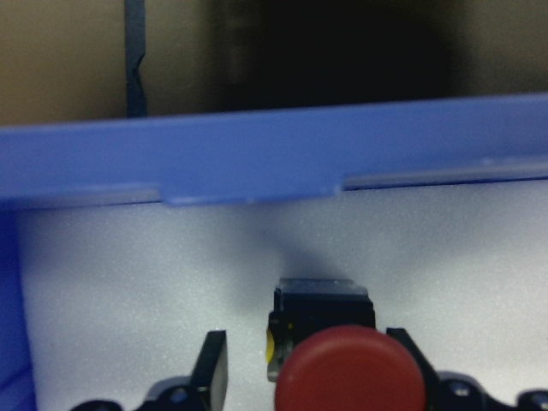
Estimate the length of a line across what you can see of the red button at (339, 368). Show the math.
Actual size ~ 4.3 cm
Endpoints: (282, 368), (419, 368)
Size in pixels = 419 - 282 = 137 px
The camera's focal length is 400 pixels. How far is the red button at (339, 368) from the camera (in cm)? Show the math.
Depth = focal length * actual size / size in pixels = 400 * 4.3 / 137 = 12.6 cm
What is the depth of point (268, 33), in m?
0.204
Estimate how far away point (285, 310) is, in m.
0.175
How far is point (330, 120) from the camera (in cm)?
10.6
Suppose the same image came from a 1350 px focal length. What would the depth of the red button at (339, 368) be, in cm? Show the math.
Depth = focal length * actual size / size in pixels = 1350 * 4.3 / 137 = 42.4 cm
